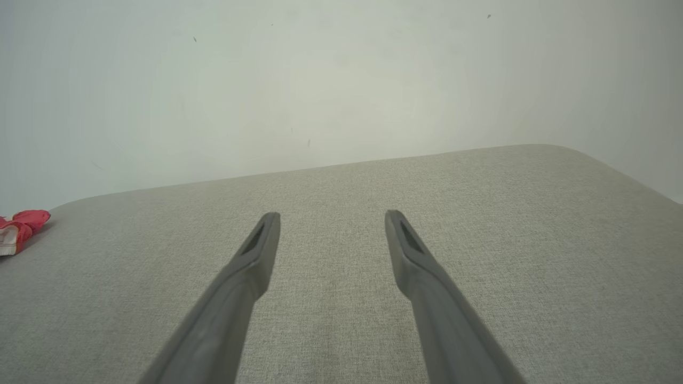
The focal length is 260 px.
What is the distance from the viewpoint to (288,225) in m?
0.31

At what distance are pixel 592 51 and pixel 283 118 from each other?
65.0cm

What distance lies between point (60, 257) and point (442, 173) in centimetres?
54.1

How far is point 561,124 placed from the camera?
1.858ft

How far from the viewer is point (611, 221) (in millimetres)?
256

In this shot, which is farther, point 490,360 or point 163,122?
point 163,122

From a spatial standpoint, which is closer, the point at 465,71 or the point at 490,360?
the point at 490,360

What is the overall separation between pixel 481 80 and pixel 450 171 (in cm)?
29.1

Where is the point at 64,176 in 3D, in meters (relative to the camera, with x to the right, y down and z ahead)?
(-0.813, -0.107, 0.707)

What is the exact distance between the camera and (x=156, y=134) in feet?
2.07

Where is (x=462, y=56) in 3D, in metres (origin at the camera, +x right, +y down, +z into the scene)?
(0.236, -0.315, 0.514)

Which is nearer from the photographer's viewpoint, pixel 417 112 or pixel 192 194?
pixel 192 194

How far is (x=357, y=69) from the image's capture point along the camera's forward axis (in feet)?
1.76

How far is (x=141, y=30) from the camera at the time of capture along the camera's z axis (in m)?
0.52

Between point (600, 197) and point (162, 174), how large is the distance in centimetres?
88.5

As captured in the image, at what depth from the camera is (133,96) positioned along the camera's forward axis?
1.917ft

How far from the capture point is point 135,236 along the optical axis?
0.34 meters
